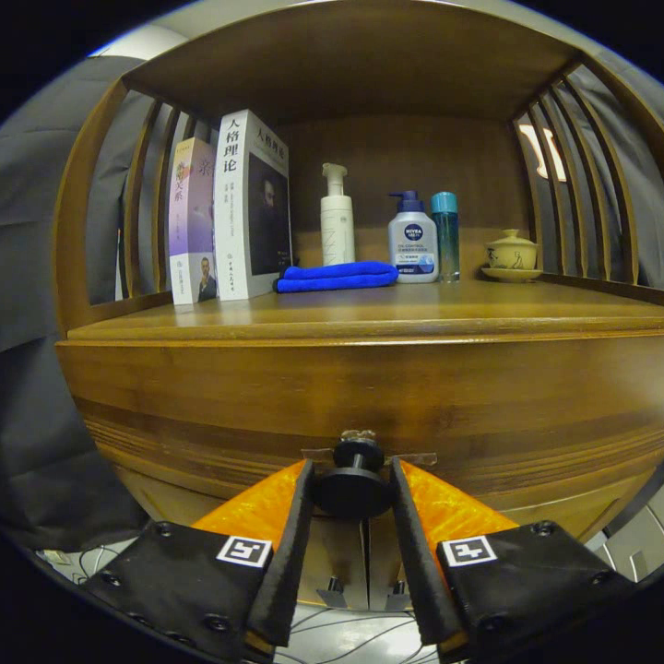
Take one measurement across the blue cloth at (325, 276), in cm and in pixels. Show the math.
Physical size ≈ 13.4 cm
Edges: (278, 279), (398, 272)
Size in the image = √((398 − 278)² + (279 − 272)²) = 120 px
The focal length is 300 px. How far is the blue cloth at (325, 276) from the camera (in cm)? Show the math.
Distance from the camera = focal length × physical size ÷ size in the image = 300 × 13.4 ÷ 120 = 33.5 cm
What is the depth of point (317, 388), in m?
0.151
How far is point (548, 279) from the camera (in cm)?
38.5
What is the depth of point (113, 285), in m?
0.598
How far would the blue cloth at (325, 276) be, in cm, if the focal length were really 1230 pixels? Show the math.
Distance from the camera = focal length × physical size ÷ size in the image = 1230 × 13.4 ÷ 120 = 137.3 cm
